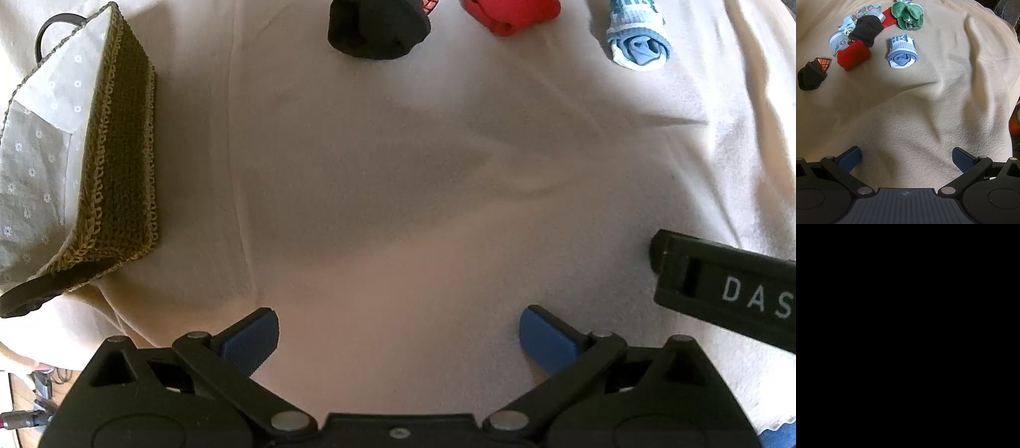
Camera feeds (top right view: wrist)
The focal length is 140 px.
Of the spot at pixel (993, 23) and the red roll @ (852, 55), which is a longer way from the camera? The spot at pixel (993, 23) is further.
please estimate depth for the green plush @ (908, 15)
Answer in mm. Depth: 257 mm.
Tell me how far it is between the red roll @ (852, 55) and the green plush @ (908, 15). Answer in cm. Around 15.4 cm.
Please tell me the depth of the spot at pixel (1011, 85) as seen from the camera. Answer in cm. Depth: 26.8 cm.
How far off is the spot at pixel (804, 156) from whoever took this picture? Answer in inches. The camera is 8.2 in from the spot at pixel (804, 156).
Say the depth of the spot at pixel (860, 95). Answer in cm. Its depth is about 24.9 cm.
